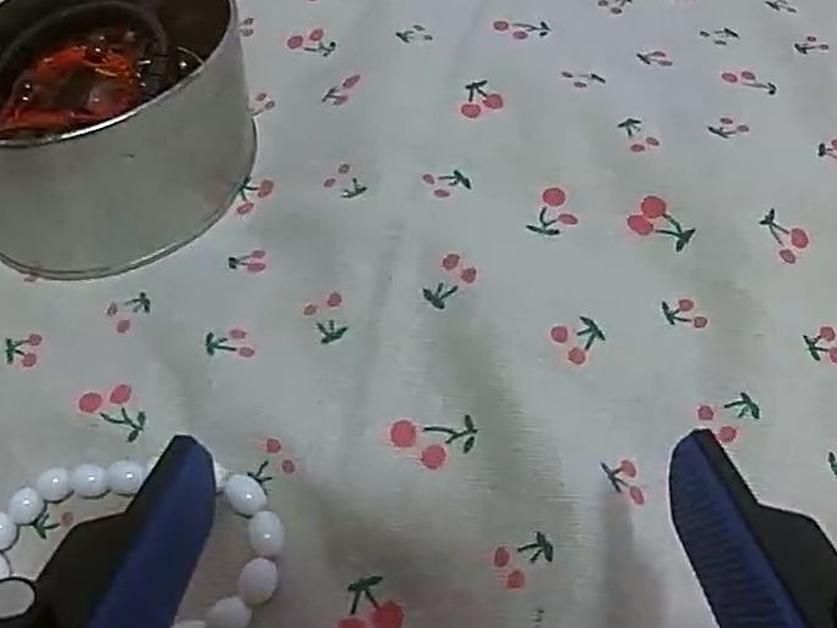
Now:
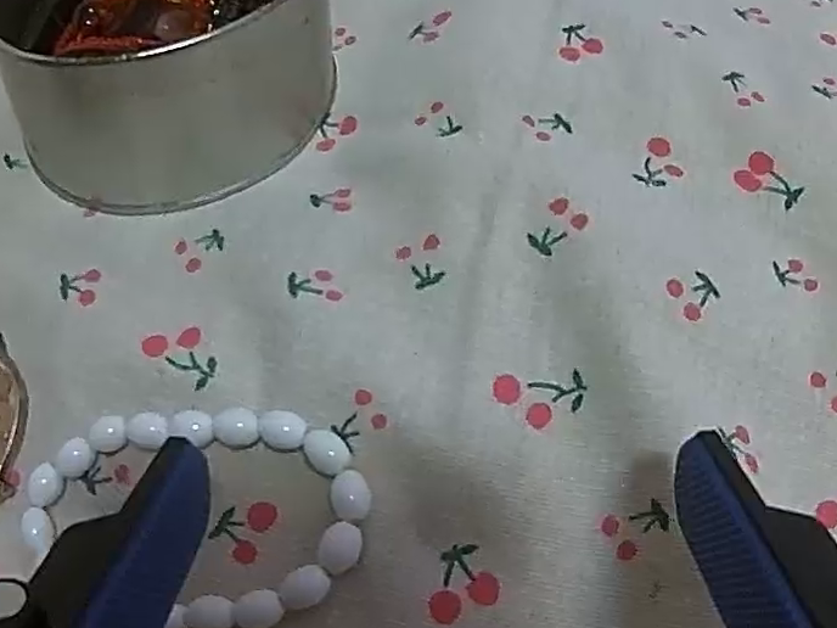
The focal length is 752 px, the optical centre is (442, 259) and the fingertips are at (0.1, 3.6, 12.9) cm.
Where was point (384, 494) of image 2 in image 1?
[295, 532]
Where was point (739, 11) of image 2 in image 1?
[641, 55]
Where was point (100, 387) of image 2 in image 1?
[43, 442]
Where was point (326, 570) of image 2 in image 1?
[246, 601]
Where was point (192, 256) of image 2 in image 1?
[122, 318]
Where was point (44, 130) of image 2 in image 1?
out of view
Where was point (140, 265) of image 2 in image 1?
[76, 328]
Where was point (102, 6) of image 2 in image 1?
[38, 82]
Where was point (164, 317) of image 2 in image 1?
[98, 375]
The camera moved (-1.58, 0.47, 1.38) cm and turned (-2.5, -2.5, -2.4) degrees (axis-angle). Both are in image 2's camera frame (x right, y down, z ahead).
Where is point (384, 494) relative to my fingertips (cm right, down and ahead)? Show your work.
Match in image 1: (295, 532)
Lens distortion: too large to triangulate
Depth ≈ 13.9 cm
Right of the camera ≈ -1.1 cm
Down from the camera ≈ 4.5 cm
From the fingertips = (right, down, depth) − fingertips = (-1.1, 4.5, 13.9) − (0.1, 3.6, 12.9) = (-1.2, 0.9, 1.0) cm
If I closed now, would that point be between the fingertips? maybe
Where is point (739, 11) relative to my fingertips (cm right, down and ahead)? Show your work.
Match in image 1: (641, 55)
Lens distortion: too large to triangulate
Depth ≈ 21.9 cm
Right of the camera ≈ 9.6 cm
Down from the camera ≈ -8.0 cm
From the fingertips = (right, down, depth) − fingertips = (9.6, -8.0, 21.9) − (0.1, 3.6, 12.9) = (9.5, -11.6, 9.0) cm
If I closed now, would that point be between the fingertips? no
